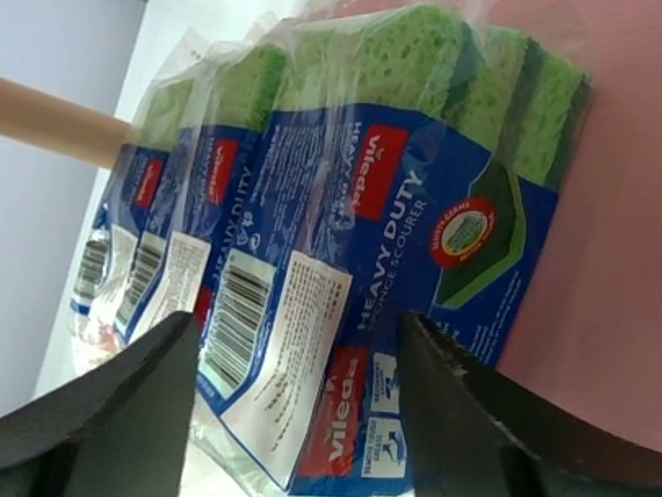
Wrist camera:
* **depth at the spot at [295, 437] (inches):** 5.9
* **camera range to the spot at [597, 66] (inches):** 7.2
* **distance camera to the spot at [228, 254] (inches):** 8.1
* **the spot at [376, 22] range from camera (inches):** 6.6
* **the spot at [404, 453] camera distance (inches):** 6.5
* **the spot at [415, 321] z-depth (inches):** 5.4
